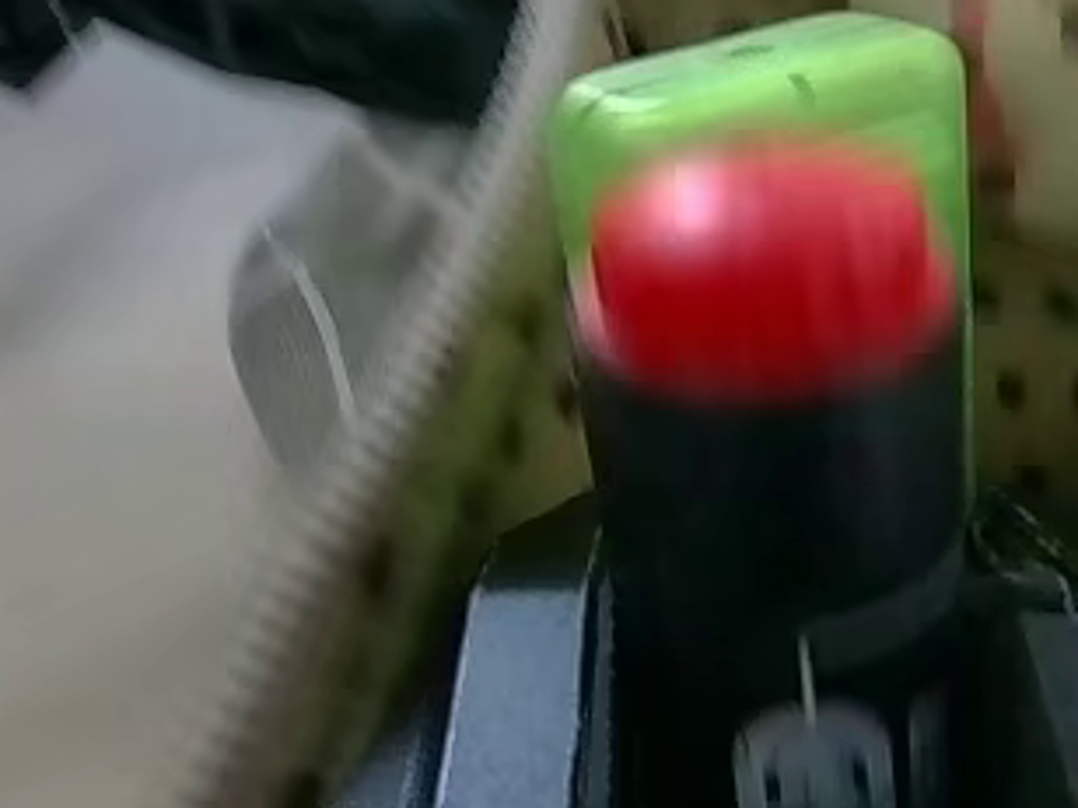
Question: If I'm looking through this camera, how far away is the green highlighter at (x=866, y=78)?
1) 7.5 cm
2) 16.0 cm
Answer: 1)

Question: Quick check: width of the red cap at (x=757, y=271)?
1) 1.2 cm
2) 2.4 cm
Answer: 1)

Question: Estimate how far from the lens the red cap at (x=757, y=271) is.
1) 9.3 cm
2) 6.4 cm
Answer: 2)

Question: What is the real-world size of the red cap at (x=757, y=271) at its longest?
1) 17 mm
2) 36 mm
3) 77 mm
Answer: 1)

